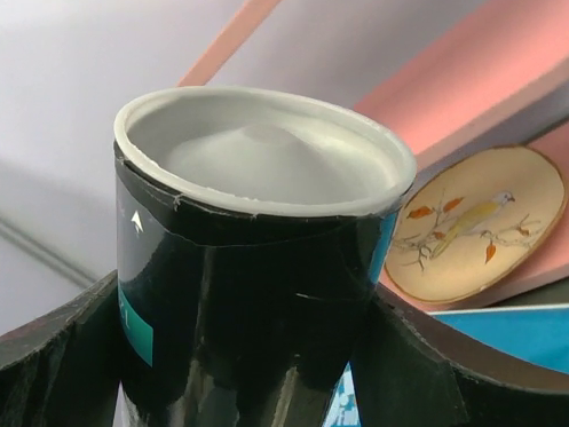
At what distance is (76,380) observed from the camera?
0.092 m

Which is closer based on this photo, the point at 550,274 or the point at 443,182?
the point at 550,274

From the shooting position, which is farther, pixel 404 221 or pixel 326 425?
pixel 404 221

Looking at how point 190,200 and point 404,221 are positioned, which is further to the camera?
point 404,221

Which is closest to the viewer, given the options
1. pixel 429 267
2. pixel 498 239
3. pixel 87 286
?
pixel 498 239

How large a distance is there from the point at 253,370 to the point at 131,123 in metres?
0.063

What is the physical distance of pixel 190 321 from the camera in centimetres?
9.5

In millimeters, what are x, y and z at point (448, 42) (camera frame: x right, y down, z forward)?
(156, -163, 439)

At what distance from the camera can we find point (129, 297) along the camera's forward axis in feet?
0.342

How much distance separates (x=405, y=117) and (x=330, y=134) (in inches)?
11.84

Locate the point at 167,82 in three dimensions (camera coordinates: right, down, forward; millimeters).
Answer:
(-169, -189, 638)

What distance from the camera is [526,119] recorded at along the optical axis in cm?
55.5

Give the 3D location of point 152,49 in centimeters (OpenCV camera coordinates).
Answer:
(-18.3, -22.7, 61.1)

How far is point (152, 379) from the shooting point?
0.108 meters

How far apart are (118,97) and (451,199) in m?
0.492

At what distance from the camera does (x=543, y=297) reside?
411 millimetres

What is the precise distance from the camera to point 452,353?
0.278 ft

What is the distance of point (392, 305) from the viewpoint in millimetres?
113

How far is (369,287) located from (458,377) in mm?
35

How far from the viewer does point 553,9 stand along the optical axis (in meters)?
0.335

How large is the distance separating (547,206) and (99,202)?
27.39 inches

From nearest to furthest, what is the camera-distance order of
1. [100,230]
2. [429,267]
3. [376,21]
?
[429,267], [376,21], [100,230]

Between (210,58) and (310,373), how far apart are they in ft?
0.907
